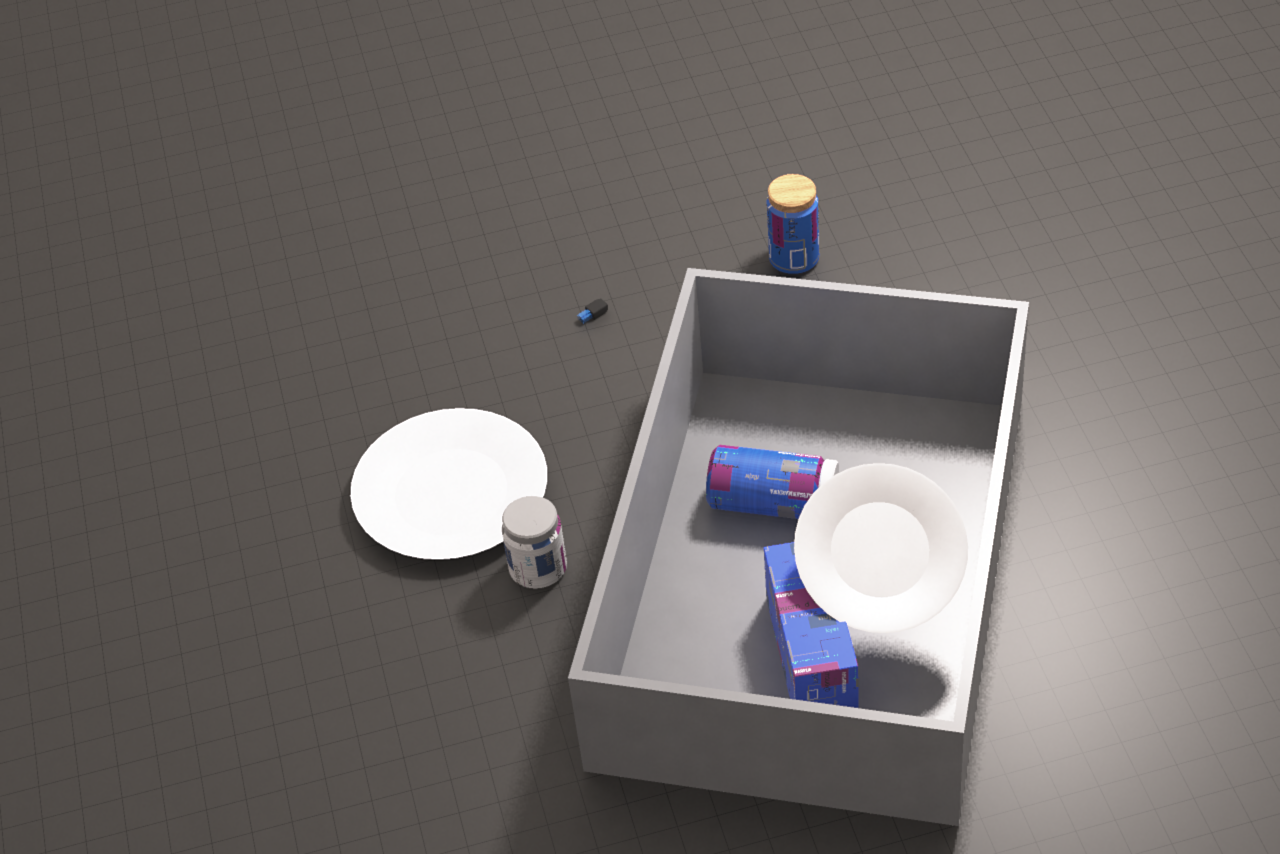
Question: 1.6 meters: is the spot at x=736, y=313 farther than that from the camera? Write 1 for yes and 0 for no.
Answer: 1

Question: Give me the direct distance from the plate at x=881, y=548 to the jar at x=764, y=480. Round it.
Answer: 0.2 meters

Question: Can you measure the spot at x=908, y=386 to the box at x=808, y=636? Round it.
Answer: 0.5 meters

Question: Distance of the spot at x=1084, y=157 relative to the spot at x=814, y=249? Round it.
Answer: 0.4 meters

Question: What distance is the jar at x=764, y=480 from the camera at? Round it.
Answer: 2.6 meters

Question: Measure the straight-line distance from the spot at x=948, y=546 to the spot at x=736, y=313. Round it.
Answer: 0.4 meters

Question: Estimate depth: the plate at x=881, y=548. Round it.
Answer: 2.5 meters

